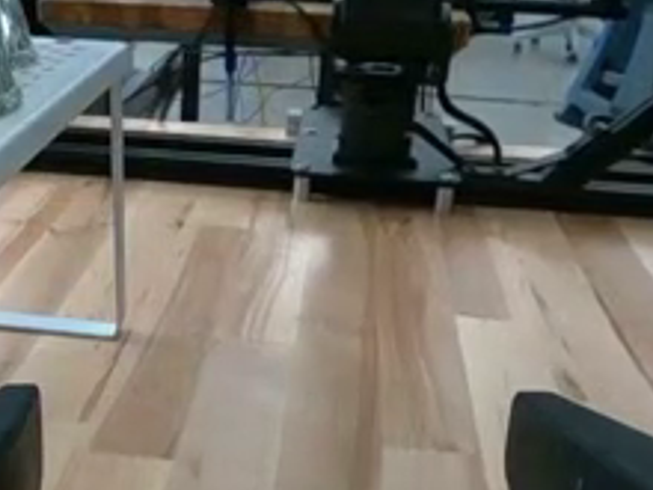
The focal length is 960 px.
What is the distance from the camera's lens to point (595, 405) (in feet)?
1.58

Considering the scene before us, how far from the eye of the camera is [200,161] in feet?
2.49

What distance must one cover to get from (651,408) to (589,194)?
1.001 ft

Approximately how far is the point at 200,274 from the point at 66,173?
227mm

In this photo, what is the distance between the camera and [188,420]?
0.43m

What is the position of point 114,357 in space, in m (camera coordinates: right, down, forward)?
(-0.108, 0.057, 0.475)

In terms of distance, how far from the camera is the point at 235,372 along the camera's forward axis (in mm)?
476

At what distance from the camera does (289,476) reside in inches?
15.72

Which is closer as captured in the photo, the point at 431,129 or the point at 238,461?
the point at 238,461

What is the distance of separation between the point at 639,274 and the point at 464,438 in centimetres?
25.6

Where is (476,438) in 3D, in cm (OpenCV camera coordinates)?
(6.6, 8.8, 44.4)

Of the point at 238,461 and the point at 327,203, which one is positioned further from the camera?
the point at 327,203

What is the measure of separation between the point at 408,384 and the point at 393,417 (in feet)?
0.12

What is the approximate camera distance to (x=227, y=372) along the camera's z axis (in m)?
0.47

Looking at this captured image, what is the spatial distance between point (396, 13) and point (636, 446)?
0.63 meters

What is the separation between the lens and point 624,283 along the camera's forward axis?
63.5 centimetres

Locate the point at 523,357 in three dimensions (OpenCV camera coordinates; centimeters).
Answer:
(10.2, 6.0, 52.3)

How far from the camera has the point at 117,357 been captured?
476mm

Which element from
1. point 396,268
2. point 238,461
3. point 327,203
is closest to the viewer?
point 238,461

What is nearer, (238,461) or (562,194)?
(238,461)

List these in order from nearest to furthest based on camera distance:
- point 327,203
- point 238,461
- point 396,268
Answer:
point 238,461, point 396,268, point 327,203

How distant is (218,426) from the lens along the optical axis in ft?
1.41

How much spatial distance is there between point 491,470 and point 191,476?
12.9 centimetres
